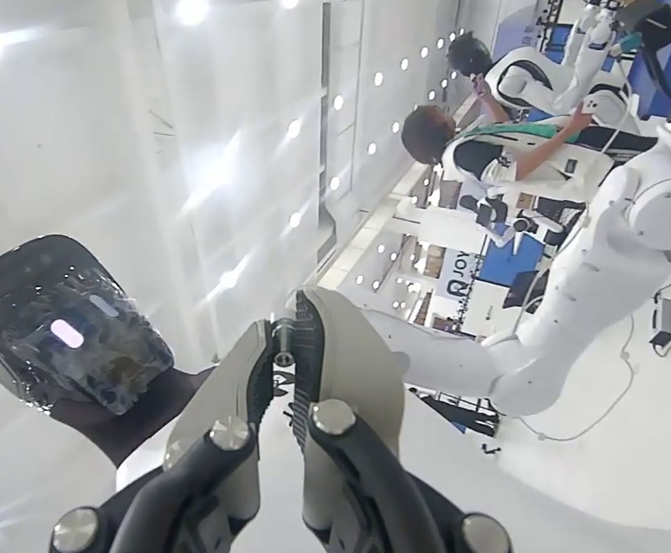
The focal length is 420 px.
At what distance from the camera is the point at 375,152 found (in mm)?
6511

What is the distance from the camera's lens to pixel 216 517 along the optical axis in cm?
7.6

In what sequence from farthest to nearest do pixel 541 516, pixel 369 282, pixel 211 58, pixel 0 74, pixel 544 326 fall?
pixel 369 282 > pixel 211 58 > pixel 0 74 > pixel 544 326 > pixel 541 516

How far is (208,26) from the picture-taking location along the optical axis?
3.479 meters

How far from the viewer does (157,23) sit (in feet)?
10.067

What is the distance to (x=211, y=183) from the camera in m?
3.974

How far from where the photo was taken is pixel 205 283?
419.1 centimetres

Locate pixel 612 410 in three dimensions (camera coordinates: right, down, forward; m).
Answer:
(1.678, 0.810, 2.621)

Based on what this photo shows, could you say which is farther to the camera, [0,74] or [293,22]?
[293,22]

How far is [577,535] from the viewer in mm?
360

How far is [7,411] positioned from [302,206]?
12.754ft

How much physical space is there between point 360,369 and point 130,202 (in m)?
3.608

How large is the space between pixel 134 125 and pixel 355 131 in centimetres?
343.8

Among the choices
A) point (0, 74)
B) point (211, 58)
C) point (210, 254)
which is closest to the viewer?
point (0, 74)

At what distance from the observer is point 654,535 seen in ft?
1.263

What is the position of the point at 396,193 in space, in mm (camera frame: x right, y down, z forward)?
(999, -1267, 6766)

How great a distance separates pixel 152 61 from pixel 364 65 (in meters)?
3.301

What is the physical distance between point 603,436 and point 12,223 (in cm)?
399.9

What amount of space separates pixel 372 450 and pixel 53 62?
132.95 inches

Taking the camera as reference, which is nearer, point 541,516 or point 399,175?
point 541,516

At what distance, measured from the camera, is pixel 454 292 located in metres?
5.571

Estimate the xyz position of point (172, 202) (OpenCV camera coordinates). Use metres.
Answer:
(-1.391, -0.669, 3.609)

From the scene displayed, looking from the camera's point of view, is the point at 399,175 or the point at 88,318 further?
the point at 399,175
